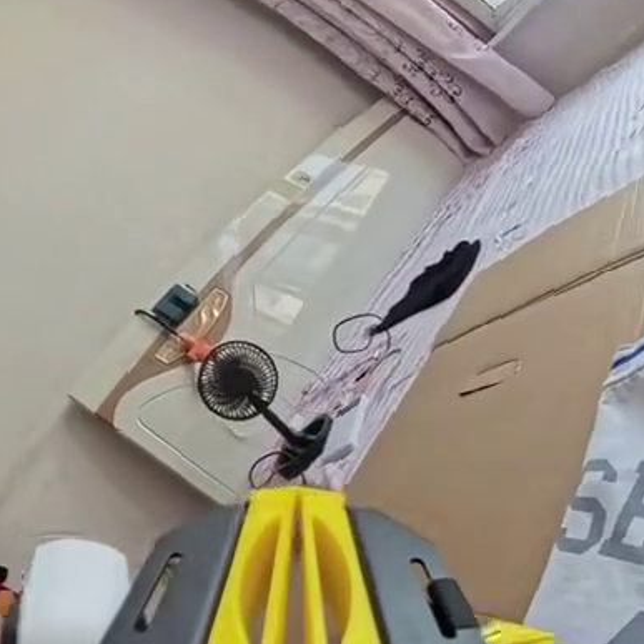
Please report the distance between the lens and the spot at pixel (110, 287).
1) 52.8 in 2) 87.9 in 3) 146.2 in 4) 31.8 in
2
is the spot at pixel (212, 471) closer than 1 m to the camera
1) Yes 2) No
2
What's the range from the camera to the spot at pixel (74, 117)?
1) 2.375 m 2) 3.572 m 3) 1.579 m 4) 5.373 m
1
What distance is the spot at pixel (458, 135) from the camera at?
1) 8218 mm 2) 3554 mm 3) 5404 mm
2
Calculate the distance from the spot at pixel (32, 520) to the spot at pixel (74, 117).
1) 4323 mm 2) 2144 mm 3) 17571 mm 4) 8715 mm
2
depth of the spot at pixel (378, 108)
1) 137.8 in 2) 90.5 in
1
